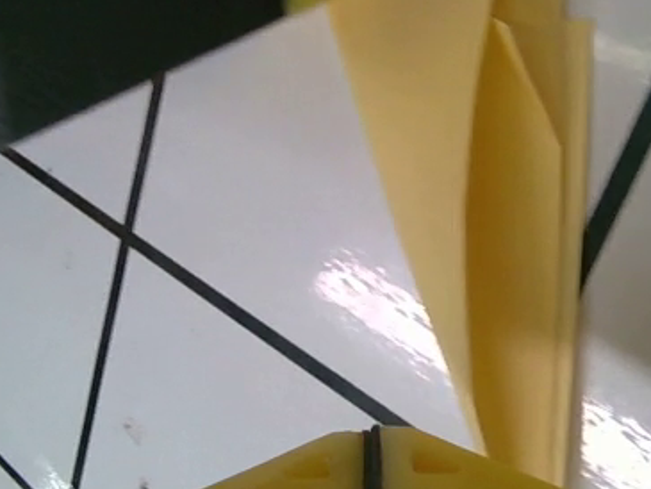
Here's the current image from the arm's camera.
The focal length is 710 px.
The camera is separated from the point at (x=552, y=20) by 10.6 cm.
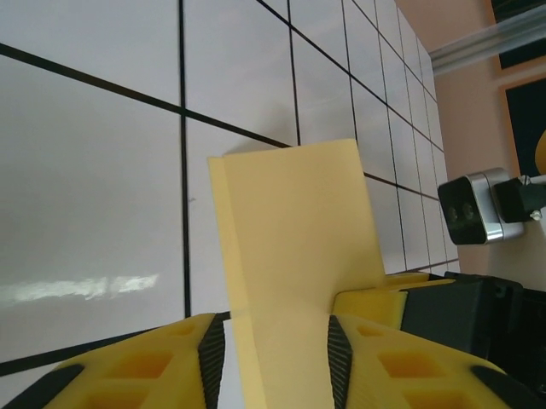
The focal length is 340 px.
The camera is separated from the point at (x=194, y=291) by 15.4 cm.
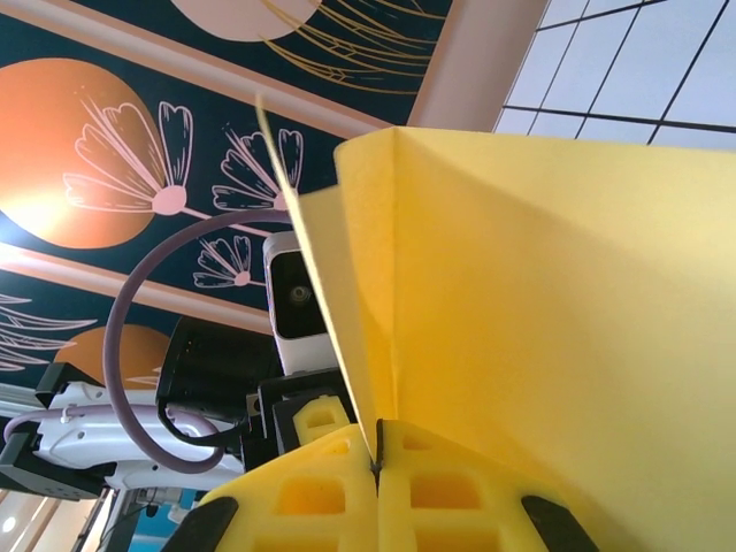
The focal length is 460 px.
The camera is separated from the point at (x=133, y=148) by 64.1 cm.
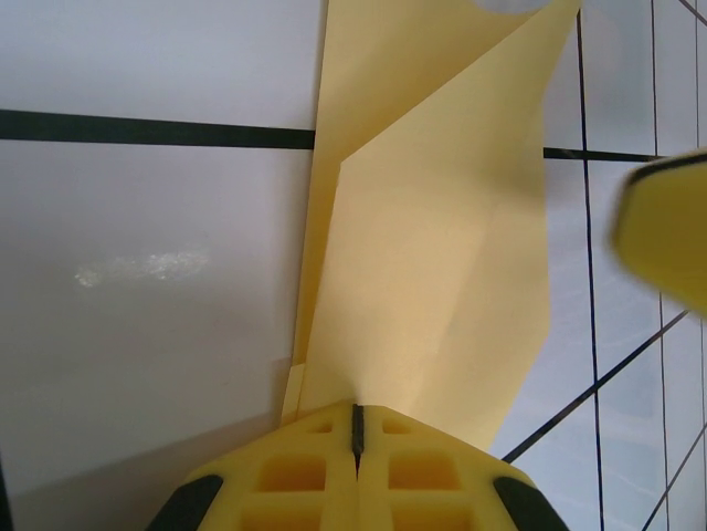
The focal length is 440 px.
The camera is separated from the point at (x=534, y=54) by 14.7 cm.
